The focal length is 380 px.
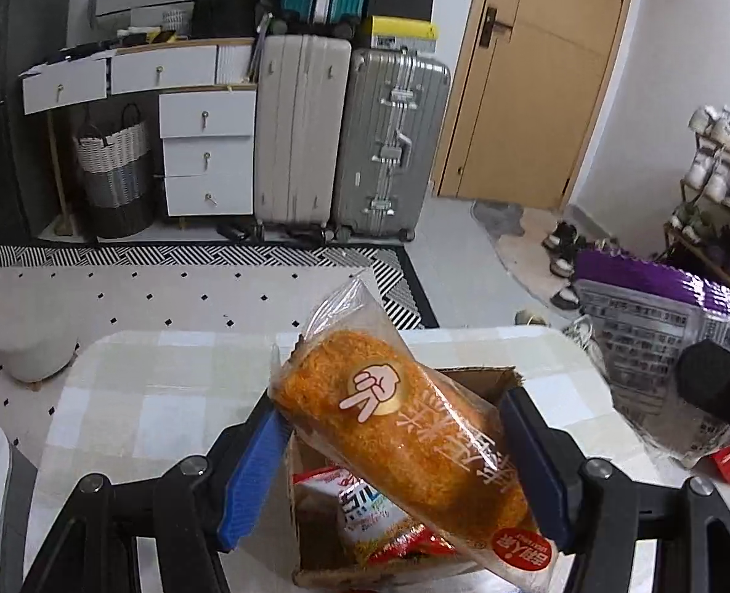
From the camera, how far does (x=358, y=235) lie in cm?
174.8

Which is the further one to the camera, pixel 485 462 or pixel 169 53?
pixel 169 53

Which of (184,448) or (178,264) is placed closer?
(184,448)

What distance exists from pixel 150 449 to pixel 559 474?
45.0cm

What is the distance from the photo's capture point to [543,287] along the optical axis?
5.555 feet

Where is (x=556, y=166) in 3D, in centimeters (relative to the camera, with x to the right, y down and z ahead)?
(138.0, -95.8, 239.0)

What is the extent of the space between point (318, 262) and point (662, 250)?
2.03 m

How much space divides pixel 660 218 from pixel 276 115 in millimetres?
2232

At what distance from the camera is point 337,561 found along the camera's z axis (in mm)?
290

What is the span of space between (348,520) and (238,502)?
0.761 ft

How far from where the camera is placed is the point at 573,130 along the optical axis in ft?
7.24

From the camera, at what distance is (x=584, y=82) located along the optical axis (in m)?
1.95

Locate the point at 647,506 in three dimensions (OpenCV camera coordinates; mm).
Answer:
(61, 47, 56)

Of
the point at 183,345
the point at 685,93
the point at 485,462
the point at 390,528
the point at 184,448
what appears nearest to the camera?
the point at 485,462

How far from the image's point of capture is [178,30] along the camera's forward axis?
51.68 inches

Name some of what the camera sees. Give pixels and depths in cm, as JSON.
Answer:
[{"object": "floss roll", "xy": [408, 436], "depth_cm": 9.9}, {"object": "table", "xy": [162, 387], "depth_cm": 44.7}]

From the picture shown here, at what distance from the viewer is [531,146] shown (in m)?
2.26

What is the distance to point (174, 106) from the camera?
48.87 inches
